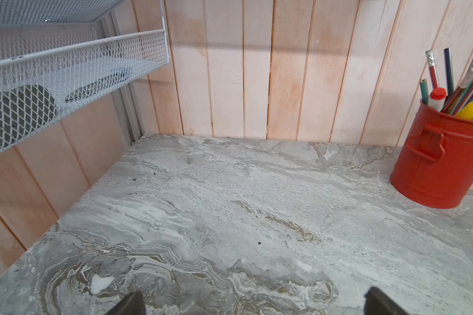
| end effector approach offset of the red pencil cup at pixel column 450, row 147 | 185 mm. |
| sideways offset of the red pencil cup at pixel column 450, row 147 from fingertips | Right: 231 mm. |
